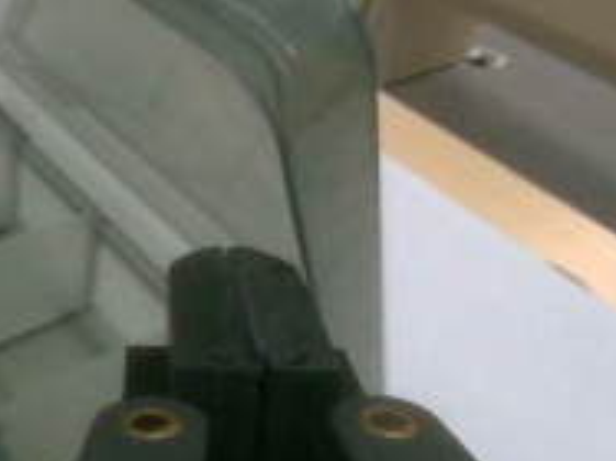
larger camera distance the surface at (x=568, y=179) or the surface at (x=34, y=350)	The surface at (x=568, y=179)
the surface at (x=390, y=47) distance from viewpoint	72.6 inches
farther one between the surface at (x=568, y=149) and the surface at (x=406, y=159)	The surface at (x=568, y=149)
